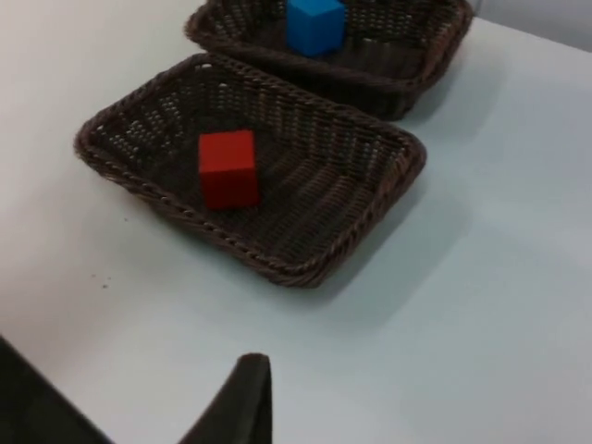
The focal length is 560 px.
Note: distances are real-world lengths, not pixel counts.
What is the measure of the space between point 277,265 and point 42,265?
0.228m

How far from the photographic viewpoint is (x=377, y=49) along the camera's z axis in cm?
67.8

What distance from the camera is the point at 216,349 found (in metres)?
0.441

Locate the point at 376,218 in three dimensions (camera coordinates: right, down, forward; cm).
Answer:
(6.5, -1.5, 44.5)

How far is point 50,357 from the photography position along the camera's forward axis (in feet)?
1.455

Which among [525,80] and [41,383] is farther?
[525,80]

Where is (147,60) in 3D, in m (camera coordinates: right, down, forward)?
(-0.185, -0.223, 0.713)

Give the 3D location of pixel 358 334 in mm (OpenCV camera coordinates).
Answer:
(50, 76, 445)

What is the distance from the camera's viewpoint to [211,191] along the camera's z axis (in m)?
0.501

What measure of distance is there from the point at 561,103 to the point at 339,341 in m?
0.387

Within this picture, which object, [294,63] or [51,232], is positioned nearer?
[51,232]

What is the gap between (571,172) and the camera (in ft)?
1.803

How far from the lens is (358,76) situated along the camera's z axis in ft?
1.821

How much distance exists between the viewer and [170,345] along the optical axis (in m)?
0.446

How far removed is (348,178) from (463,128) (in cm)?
15.4

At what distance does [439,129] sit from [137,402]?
1.322 feet

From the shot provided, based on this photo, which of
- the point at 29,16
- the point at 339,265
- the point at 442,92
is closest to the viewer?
the point at 339,265

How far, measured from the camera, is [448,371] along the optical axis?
1.382 ft

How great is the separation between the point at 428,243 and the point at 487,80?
0.862 feet

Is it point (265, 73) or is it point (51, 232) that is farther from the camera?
point (265, 73)

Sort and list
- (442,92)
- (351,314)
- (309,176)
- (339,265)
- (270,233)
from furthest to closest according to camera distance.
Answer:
(442,92) → (309,176) → (270,233) → (351,314) → (339,265)

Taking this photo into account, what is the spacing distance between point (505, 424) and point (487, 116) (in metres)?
0.346

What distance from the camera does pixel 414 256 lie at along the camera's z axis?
1.617 feet
